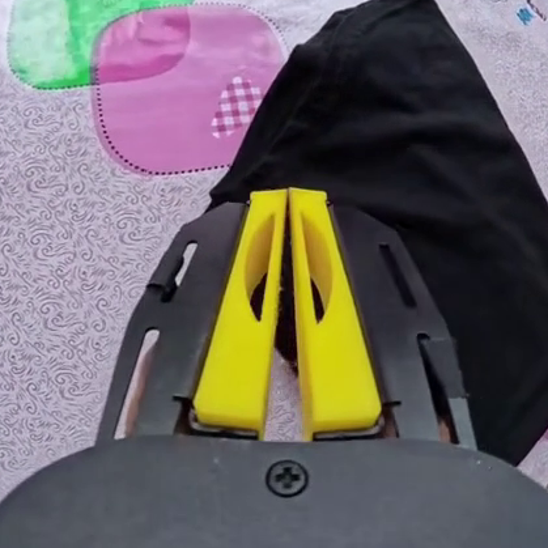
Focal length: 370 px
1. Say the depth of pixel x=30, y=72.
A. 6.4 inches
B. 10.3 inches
A
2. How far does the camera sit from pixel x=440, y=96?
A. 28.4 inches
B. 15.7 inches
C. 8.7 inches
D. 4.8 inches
C
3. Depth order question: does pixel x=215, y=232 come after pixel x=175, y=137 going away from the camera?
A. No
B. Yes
A
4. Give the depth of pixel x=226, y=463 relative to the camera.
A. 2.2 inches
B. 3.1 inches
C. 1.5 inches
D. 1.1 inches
A
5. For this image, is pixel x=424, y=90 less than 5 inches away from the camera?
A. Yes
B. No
B
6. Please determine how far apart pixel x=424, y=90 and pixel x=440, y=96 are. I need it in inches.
0.6 inches.
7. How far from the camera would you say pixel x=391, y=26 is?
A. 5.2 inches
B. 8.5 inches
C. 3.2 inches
B
